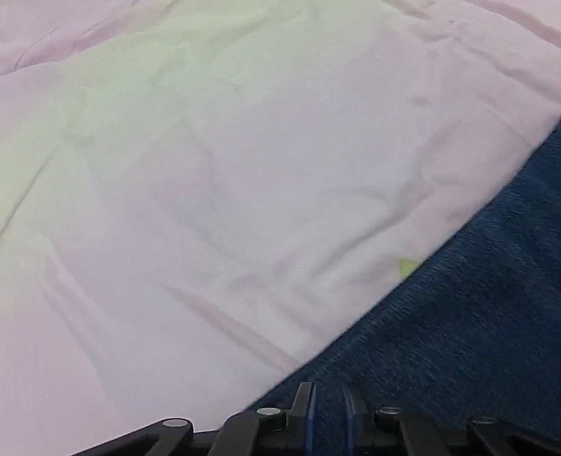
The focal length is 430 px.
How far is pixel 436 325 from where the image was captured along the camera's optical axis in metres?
0.169

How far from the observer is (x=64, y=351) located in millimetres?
230

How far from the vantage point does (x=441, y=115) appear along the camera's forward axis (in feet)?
0.844

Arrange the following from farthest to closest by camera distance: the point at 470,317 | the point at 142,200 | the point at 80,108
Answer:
the point at 80,108 → the point at 142,200 → the point at 470,317

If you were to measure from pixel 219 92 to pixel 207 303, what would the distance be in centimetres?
16.3

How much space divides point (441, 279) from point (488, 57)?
19.4cm

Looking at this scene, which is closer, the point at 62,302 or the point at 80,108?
the point at 62,302

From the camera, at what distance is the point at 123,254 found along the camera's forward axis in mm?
261

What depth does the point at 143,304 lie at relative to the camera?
0.784 ft

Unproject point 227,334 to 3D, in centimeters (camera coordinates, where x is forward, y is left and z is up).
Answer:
(22.0, 2.9, -5.6)

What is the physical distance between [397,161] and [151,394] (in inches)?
7.69

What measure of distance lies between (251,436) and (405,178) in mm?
195

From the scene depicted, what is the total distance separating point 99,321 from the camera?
0.781 feet

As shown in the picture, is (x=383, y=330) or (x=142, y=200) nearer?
(x=383, y=330)

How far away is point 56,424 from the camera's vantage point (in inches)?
7.97

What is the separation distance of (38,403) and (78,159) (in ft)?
0.618

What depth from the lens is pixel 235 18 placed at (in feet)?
1.175

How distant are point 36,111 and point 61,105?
0.036 meters

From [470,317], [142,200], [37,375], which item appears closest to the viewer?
[470,317]

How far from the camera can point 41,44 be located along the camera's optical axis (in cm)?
42.2

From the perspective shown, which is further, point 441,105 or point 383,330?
point 441,105

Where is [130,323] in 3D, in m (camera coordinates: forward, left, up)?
(0.233, 0.089, -0.053)

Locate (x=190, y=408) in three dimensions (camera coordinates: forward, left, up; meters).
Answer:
(0.198, 0.048, -0.089)
